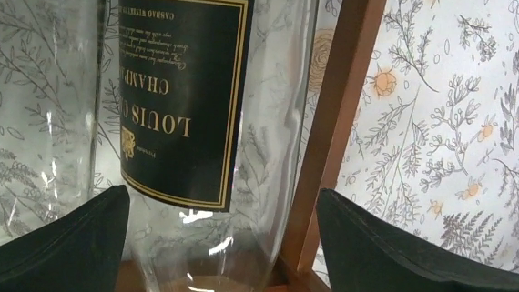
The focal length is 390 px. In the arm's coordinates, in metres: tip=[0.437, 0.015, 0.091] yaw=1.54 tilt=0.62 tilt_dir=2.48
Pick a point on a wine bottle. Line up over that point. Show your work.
Wine bottle: at (240, 66)
Where the gripper would land: (215, 186)
Error right in the image ≈ 0.011 m
Error up in the image ≈ 0.047 m
Image right, in the arm's axes = (cos(yaw), sin(yaw)) = (cos(1.54), sin(1.54)) = (0.031, 1.000)
Image up, in the arm's axes = (-sin(yaw), cos(yaw)) = (-1.000, 0.031)
Move = error right × image right + error up × image up = 0.011 × (0.031, 1.000) + 0.047 × (-1.000, 0.031) = (-0.047, 0.012) m
New position = tip + move = (0.437, 0.015) + (-0.047, 0.012) = (0.390, 0.027) m
Length of the move = √((-0.047)² + 0.012²) = 0.049 m
Already lined up (within 0.02 m)? 0.049 ≥ 0.02, so no
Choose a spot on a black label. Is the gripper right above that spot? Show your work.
Black label: at (184, 24)
Where the gripper would land: (215, 186)
Error right in the image ≈ -0.008 m
Error up in the image ≈ 0.063 m
Image right, in the arm's axes = (cos(yaw), sin(yaw)) = (cos(1.54), sin(1.54)) = (0.031, 1.000)
Image up, in the arm's axes = (-sin(yaw), cos(yaw)) = (-1.000, 0.031)
Move = error right × image right + error up × image up = -0.008 × (0.031, 1.000) + 0.063 × (-1.000, 0.031) = (-0.063, -0.006) m
New position = tip + move = (0.437, 0.015) + (-0.063, -0.006) = (0.374, 0.009) m
Length of the move = √((-0.063)² + (-0.006)²) = 0.063 m
Lined up (within 0.02 m)? 0.063 ≥ 0.02, so no
